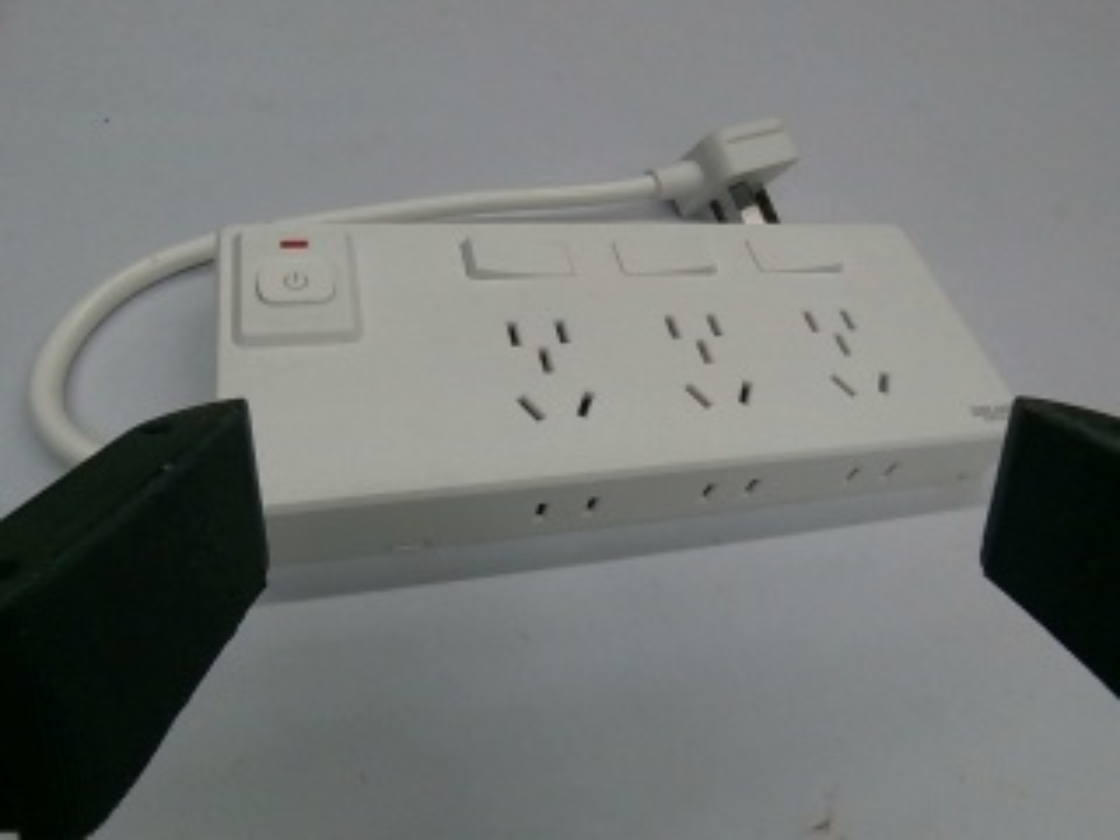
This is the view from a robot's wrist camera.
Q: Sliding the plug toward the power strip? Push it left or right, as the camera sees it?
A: left
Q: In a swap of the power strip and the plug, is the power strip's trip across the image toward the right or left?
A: right
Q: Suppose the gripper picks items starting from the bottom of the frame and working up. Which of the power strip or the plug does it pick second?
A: the plug
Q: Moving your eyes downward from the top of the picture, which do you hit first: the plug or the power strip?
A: the plug
